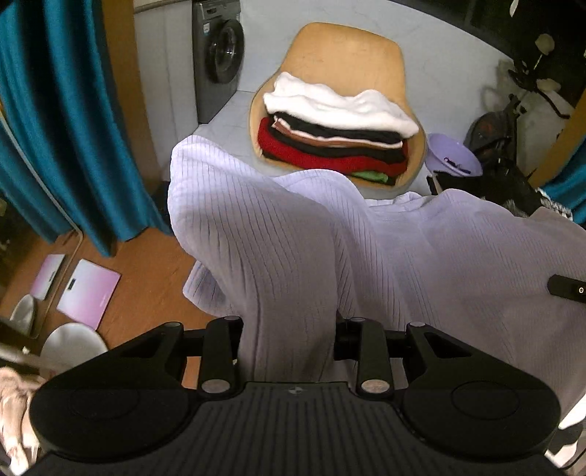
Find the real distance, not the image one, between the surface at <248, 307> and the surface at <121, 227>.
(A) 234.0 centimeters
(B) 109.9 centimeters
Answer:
(B)
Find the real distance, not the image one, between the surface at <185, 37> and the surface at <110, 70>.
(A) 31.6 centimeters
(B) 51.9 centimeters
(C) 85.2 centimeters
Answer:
(C)
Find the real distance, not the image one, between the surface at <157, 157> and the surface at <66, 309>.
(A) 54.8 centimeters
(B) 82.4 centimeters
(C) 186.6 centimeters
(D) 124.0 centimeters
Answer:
(B)
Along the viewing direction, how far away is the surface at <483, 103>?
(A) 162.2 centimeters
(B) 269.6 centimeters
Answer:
(A)
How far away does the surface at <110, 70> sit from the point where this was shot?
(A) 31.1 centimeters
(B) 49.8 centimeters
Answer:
(B)
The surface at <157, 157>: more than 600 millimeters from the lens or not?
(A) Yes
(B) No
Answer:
(A)
